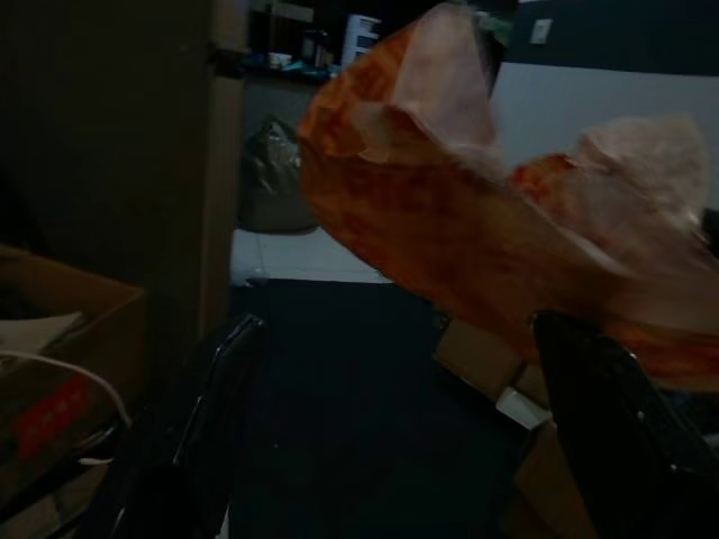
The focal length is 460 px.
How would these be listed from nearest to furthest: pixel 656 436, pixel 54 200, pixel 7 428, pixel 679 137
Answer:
pixel 656 436 → pixel 679 137 → pixel 7 428 → pixel 54 200

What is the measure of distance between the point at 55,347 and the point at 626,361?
25.00 inches

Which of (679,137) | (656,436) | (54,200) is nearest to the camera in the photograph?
(656,436)

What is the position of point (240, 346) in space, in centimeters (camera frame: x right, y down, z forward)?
(-2.4, 1.6, 8.9)

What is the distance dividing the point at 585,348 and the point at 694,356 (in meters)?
0.036

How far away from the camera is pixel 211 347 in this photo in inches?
3.42

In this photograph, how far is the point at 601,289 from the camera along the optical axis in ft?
0.330

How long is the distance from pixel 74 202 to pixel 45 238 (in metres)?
0.098

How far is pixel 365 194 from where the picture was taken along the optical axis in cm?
12.5

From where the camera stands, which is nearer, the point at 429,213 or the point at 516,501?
the point at 429,213

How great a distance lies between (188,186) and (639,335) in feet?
2.923

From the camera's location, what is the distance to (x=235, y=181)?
89.7 cm

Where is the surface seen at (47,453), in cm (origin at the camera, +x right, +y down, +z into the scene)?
(-40.7, 24.2, 57.8)

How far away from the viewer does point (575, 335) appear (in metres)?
0.092

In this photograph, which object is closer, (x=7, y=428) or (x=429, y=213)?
(x=429, y=213)

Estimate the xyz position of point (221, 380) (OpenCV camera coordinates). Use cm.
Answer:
(-2.5, 2.0, 8.0)

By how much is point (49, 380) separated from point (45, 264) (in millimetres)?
299

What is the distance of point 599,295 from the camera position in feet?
0.332

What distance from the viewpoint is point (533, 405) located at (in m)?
1.282

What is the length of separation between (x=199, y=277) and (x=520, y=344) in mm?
919

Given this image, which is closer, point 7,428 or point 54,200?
point 7,428

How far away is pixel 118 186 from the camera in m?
0.860

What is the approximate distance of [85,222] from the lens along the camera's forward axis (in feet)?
2.870
